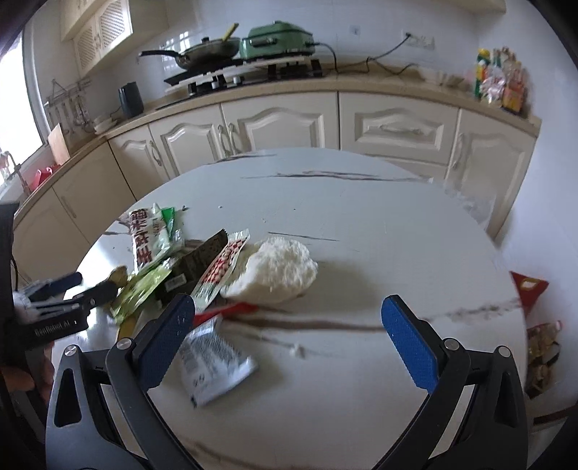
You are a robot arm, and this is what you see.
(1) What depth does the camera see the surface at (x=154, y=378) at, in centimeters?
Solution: 6.1
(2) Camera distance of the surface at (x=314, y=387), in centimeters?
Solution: 12.2
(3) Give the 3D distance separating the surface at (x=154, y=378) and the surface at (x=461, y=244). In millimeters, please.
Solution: 271
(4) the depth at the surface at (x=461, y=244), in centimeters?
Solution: 18.4
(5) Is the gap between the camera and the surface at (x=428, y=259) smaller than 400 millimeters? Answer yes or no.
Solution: Yes
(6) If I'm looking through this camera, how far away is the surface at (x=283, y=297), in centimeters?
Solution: 15.4
